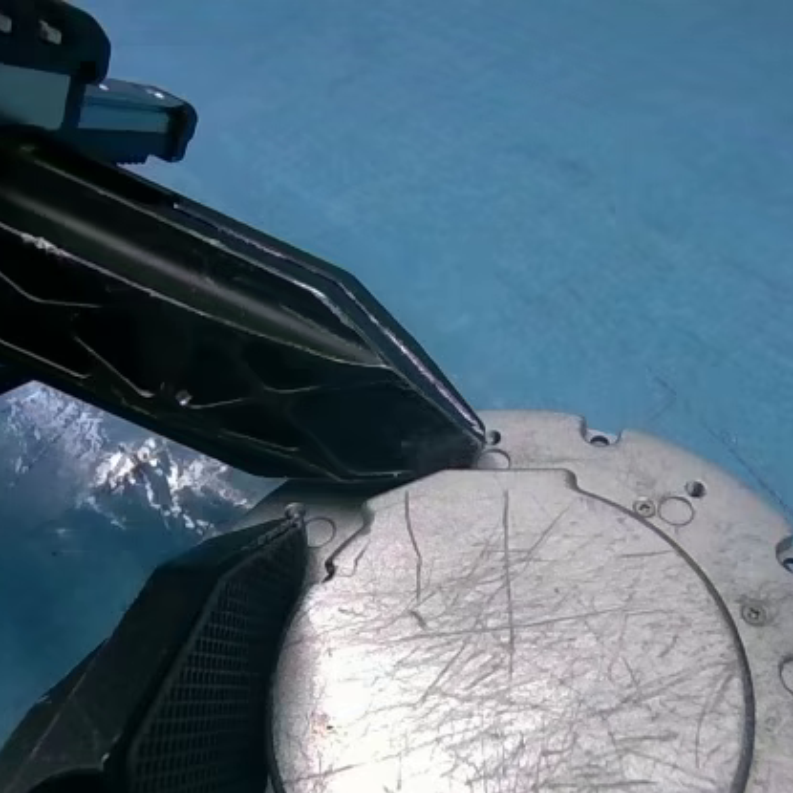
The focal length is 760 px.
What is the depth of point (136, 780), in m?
0.061
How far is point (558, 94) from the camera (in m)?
0.245
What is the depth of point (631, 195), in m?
0.213
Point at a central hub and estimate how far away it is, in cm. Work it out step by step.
Position in the image: (513, 698)
Endpoints: (274, 694), (750, 694)
Size in the image = 750 − 274 = 476 px
True size ≈ 5.4 cm
Depth = focal length × true size / size in the image = 760 × 5.4 / 476 = 8.6 cm
